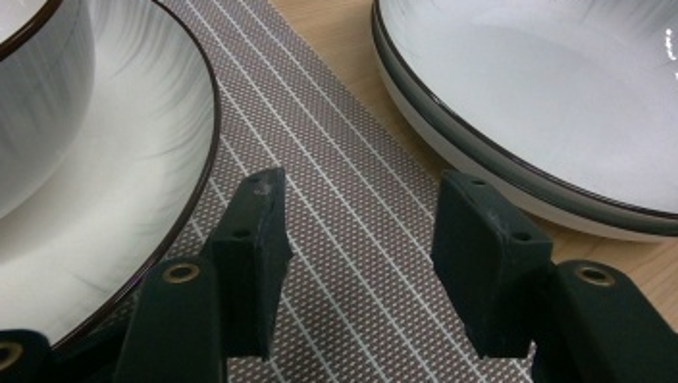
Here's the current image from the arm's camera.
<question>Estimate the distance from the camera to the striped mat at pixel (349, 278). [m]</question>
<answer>The depth of the striped mat at pixel (349, 278) is 0.138 meters.</answer>
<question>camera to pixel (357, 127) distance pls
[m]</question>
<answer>Judging by eye, pixel (357, 127) is 0.179 meters from the camera.</answer>
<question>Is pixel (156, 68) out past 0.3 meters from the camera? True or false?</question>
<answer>false</answer>
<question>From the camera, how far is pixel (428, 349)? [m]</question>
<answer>Along the camera's viewing axis, pixel (428, 349) is 0.129 meters out.</answer>
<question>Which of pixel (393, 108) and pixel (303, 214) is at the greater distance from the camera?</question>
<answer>Of the two, pixel (393, 108) and pixel (303, 214), the farther is pixel (393, 108).</answer>
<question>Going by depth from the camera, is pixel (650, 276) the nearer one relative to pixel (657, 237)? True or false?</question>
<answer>false</answer>
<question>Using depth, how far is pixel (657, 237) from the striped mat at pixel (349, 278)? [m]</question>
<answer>A straight line from pixel (657, 237) to the striped mat at pixel (349, 278) would be 0.097 meters long.</answer>
